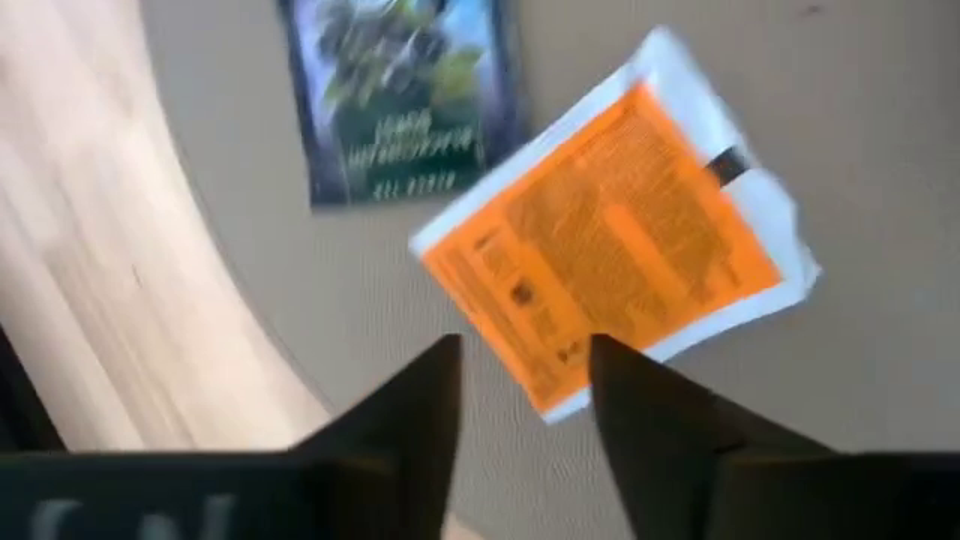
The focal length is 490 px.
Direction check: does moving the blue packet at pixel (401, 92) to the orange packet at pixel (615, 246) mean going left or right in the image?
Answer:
right
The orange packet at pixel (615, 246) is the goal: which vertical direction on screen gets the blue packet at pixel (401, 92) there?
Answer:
down
